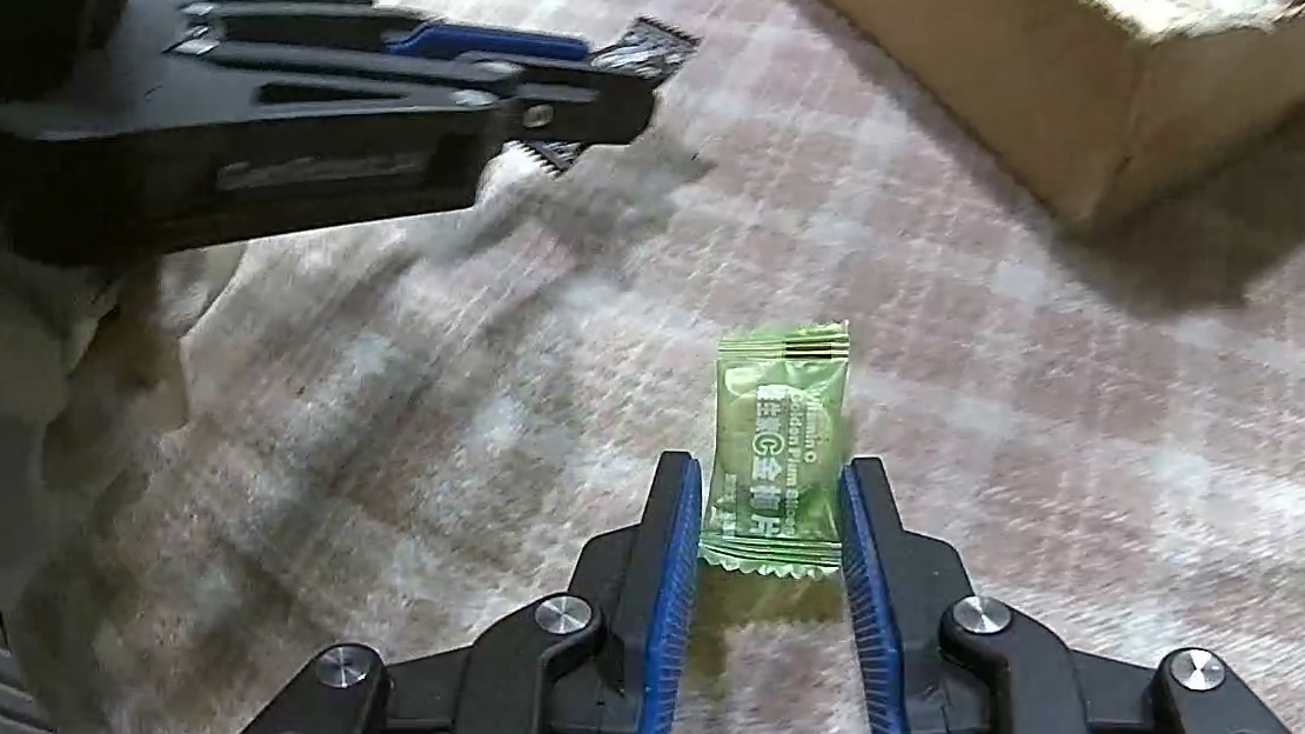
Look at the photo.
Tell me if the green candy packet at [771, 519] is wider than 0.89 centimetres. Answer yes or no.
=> yes
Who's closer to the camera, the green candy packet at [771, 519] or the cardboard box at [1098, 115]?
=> It's the green candy packet.
